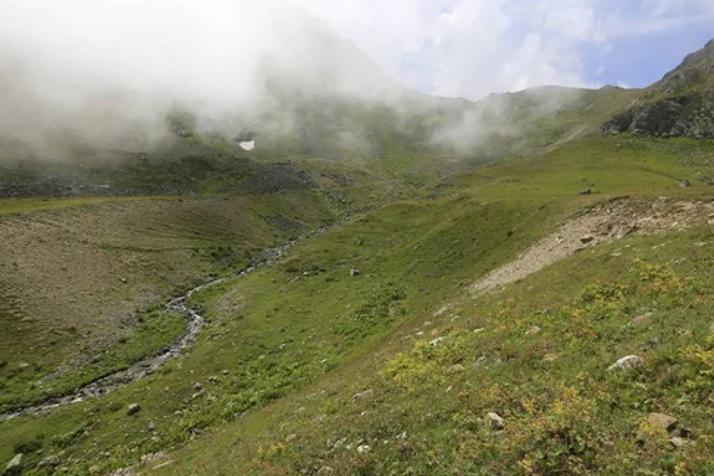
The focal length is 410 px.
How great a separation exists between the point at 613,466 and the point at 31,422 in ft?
131

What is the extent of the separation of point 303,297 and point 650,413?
46671 millimetres

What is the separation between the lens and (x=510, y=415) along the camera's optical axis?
475 inches

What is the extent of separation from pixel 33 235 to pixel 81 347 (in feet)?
105

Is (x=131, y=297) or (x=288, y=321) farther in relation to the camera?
(x=131, y=297)

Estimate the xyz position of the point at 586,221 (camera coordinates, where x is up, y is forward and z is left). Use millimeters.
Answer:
(1437, 35409, -20094)

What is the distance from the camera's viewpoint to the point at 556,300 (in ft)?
67.0

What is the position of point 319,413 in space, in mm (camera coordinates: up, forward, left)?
(-8051, 19022, 1691)

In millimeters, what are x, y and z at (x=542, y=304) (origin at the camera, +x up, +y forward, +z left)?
(-3401, 20612, -9414)

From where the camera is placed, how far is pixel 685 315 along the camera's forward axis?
44.3 feet

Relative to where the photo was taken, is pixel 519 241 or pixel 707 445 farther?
pixel 519 241

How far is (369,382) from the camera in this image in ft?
65.4

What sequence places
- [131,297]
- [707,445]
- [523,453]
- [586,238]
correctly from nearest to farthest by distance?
[707,445] < [523,453] < [586,238] < [131,297]

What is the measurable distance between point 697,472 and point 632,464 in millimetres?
1070

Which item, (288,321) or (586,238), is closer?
(586,238)

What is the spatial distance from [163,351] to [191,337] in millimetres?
3837

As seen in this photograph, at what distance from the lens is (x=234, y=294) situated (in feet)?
203

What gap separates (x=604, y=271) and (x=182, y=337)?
146ft

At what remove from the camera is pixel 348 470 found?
494 inches

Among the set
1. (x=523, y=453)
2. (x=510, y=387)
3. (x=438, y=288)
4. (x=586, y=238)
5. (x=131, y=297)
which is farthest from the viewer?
(x=131, y=297)

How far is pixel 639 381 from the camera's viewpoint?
11.0 meters

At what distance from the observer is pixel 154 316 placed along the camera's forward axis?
5512 centimetres

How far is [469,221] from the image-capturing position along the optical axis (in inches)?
2244
